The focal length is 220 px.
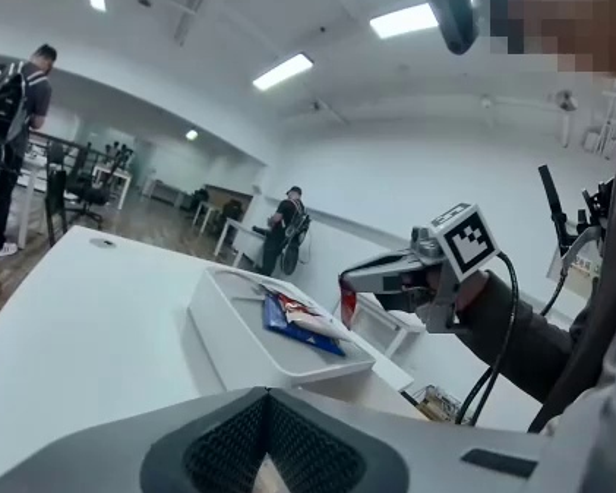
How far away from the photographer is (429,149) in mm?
2534

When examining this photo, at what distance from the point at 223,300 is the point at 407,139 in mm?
3231

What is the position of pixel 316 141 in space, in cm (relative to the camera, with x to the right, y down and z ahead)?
(19.7, -192.2, 398.4)

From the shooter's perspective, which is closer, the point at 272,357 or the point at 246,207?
the point at 272,357

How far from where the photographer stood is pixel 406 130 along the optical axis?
281.5 centimetres

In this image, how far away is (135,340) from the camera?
0.654 feet

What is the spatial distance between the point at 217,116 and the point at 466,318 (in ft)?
15.34

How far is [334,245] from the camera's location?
315.0 centimetres

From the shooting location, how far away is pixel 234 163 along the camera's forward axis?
5.34 m

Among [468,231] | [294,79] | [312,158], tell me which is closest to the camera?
[468,231]

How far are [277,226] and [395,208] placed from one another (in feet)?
4.79

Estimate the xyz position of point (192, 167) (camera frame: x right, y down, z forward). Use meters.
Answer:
(-2.856, -2.118, 5.116)

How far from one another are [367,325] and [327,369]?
248.4 cm

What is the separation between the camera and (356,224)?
3000 mm

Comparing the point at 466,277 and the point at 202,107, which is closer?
the point at 466,277

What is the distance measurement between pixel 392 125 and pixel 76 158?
4.73m

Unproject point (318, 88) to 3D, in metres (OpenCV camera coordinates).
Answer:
(0.233, -2.457, 3.197)

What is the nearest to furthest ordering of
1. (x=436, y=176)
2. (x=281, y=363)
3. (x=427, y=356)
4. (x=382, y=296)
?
(x=281, y=363) < (x=382, y=296) < (x=427, y=356) < (x=436, y=176)

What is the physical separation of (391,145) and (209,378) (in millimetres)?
3338

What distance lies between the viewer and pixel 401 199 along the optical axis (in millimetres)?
2616

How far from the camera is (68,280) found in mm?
209

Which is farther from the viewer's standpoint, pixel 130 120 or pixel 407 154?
pixel 130 120

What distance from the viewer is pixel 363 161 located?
3149mm
